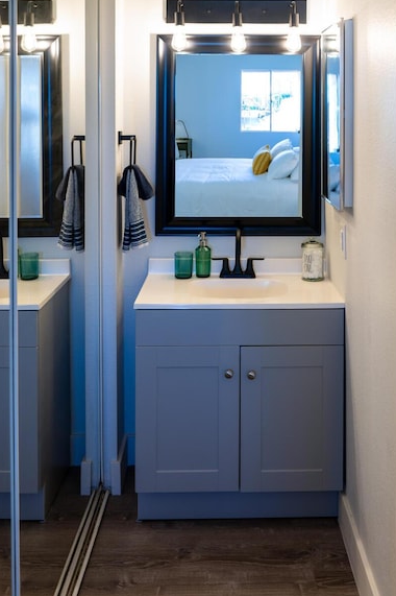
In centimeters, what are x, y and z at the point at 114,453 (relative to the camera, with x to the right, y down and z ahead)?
(-35, 65, 301)

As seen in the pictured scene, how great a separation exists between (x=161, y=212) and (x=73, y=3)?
1.11 metres

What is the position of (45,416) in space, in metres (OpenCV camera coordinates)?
(-0.44, 0.34, 2.08)

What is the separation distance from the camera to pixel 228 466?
2.71 metres

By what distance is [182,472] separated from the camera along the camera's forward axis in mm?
2713

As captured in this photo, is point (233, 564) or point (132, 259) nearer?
point (233, 564)

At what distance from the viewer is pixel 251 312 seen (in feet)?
8.55

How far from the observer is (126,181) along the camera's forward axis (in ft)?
9.59

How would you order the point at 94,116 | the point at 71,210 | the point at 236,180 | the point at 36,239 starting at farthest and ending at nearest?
the point at 236,180 → the point at 94,116 → the point at 71,210 → the point at 36,239

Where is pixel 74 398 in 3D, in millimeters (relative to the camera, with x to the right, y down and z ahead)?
(-427, 342, 2472)

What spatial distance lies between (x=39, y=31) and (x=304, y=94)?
151cm

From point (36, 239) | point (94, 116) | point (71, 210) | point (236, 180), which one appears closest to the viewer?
point (36, 239)

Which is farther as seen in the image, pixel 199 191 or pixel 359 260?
pixel 199 191

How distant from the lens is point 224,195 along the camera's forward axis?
3.09 metres

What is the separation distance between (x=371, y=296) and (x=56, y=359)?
1.00 m

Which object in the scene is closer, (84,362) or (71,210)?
(71,210)

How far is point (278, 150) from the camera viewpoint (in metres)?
3.05

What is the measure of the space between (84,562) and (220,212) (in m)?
1.50

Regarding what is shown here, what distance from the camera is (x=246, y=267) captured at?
3087 millimetres

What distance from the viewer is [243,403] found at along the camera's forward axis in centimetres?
267

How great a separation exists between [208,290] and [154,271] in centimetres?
32

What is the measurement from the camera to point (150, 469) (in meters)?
2.70

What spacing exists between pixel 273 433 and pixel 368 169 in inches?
43.3
